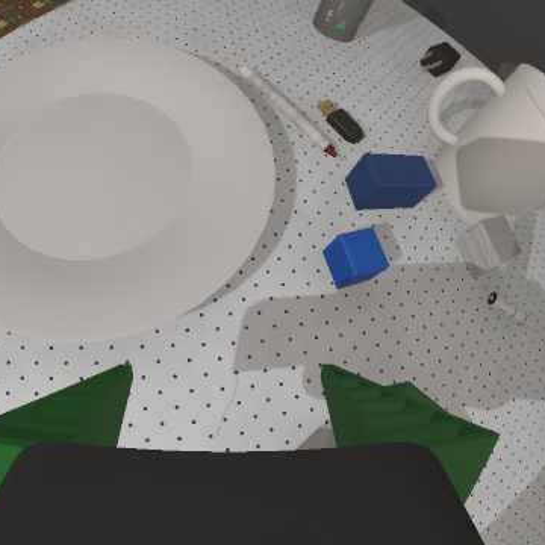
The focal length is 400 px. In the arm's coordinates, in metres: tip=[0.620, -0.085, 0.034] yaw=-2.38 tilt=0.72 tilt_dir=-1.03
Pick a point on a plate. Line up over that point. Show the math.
Plate: at (94, 189)
Where the gripper would land if lowered vertically: (203, 386)
Error right in the image ≈ -0.062 m
Error up in the image ≈ 0.100 m
Image right, in the arm's axes = (cos(yaw), sin(yaw)) = (cos(-2.38), sin(-2.38)) = (-0.724, -0.690)
Image up, in the arm's axes = (-sin(yaw), cos(yaw)) = (0.690, -0.724)
Move = error right × image right + error up × image up = -0.062 × (-0.724, -0.690) + 0.100 × (0.690, -0.724) = (0.114, -0.030) m
Target = tip + move = (0.620, -0.085) + (0.114, -0.030) = (0.734, -0.115) m
Length of the move = √(0.114² + (-0.030)²) = 0.118 m
Lined up before moving (within 0.02 m)? 0.118 ≥ 0.02, so no
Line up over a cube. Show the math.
Cube: at (355, 258)
Where the gripper would land if lowered vertically: (203, 386)
Error right in the image ≈ 0.074 m
Error up in the image ≈ 0.062 m
Image right, in the arm's axes = (cos(yaw), sin(yaw)) = (cos(-2.38), sin(-2.38)) = (-0.724, -0.690)
Image up, in the arm's axes = (-sin(yaw), cos(yaw)) = (0.690, -0.724)
Move = error right × image right + error up × image up = 0.074 × (-0.724, -0.690) + 0.062 × (0.690, -0.724) = (-0.011, -0.096) m
Target = tip + move = (0.620, -0.085) + (-0.011, -0.096) = (0.609, -0.181) m
Length of the move = √((-0.011)² + (-0.096)²) = 0.097 m
Lined up before moving (within 0.02 m)? 0.097 ≥ 0.02, so no
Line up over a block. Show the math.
Block: at (389, 180)
Where the gripper would land if lowered vertically: (203, 386)
Error right in the image ≈ 0.102 m
Error up in the image ≈ 0.111 m
Image right, in the arm's axes = (cos(yaw), sin(yaw)) = (cos(-2.38), sin(-2.38)) = (-0.724, -0.690)
Image up, in the arm's axes = (-sin(yaw), cos(yaw)) = (0.690, -0.724)
Move = error right × image right + error up × image up = 0.102 × (-0.724, -0.690) + 0.111 × (0.690, -0.724) = (0.003, -0.151) m
Target = tip + move = (0.620, -0.085) + (0.003, -0.151) = (0.623, -0.236) m
Length of the move = √(0.003² + (-0.151)²) = 0.151 m
Lined up before moving (within 0.02 m)? 0.151 ≥ 0.02, so no
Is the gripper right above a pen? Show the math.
Pen: at (288, 111)
Where the gripper would land if lowered vertically: (203, 386)
Error right in the image ≈ 0.053 m
Error up in the image ≈ 0.176 m
Image right, in the arm's axes = (cos(yaw), sin(yaw)) = (cos(-2.38), sin(-2.38)) = (-0.724, -0.690)
Image up, in the arm's axes = (-sin(yaw), cos(yaw)) = (0.690, -0.724)
Move = error right × image right + error up × image up = 0.053 × (-0.724, -0.690) + 0.176 × (0.690, -0.724) = (0.083, -0.164) m
Target = tip + move = (0.620, -0.085) + (0.083, -0.164) = (0.703, -0.249) m
Length of the move = √(0.083² + (-0.164)²) = 0.184 m
Lined up (within 0.02 m)? 0.184 ≥ 0.02, so no
